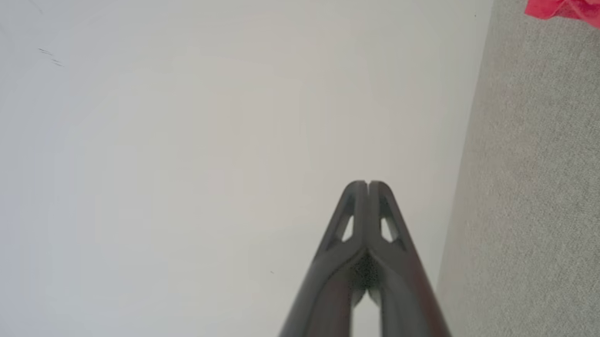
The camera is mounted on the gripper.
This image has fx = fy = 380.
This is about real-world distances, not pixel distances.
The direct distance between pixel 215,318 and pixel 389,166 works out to 21.7 inches.
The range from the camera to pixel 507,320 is 11.4 inches.
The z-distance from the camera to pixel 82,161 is 28.5 inches.
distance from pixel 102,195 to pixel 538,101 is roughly 29.4 inches
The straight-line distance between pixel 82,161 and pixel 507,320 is 27.7 inches.
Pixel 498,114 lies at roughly 11.8 inches from the camera.
